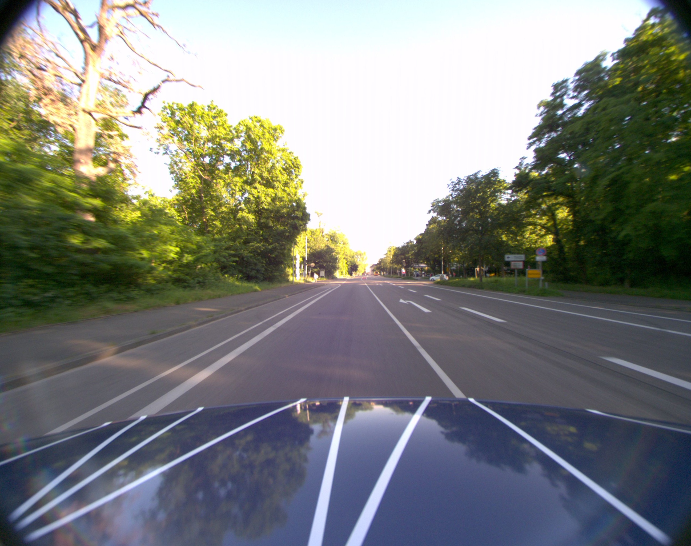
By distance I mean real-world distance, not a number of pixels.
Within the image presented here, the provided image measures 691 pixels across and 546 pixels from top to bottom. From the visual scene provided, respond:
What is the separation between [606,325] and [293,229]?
22822mm

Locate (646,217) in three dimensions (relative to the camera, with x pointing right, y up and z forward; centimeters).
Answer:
(1575, 306, 1276)

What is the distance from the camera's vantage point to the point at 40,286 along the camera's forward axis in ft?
25.2

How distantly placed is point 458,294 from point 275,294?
14239 millimetres

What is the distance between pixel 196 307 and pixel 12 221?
6218 millimetres

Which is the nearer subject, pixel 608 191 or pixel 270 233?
pixel 608 191

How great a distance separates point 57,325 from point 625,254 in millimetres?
29818

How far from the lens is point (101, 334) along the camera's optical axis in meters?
6.87

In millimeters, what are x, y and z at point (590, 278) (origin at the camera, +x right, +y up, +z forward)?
(24278, -274, 24200)

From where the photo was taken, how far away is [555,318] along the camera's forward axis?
859 centimetres

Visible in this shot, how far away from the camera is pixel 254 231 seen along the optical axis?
26.2 m

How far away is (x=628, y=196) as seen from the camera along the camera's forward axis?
1388cm

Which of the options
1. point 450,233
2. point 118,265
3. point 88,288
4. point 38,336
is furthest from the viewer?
point 450,233

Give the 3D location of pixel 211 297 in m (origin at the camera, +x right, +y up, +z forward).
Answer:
(-8.29, -1.33, 14.88)

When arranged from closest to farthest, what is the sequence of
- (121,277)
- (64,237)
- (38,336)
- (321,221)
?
1. (38,336)
2. (64,237)
3. (121,277)
4. (321,221)

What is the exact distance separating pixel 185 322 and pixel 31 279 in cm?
438

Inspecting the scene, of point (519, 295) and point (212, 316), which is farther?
point (519, 295)

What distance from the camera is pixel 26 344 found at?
578cm

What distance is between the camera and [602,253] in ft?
60.4

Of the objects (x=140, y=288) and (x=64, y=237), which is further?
(x=140, y=288)

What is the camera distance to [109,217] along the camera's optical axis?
10351 mm

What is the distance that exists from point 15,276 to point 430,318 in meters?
12.8

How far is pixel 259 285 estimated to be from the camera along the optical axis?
75.9ft
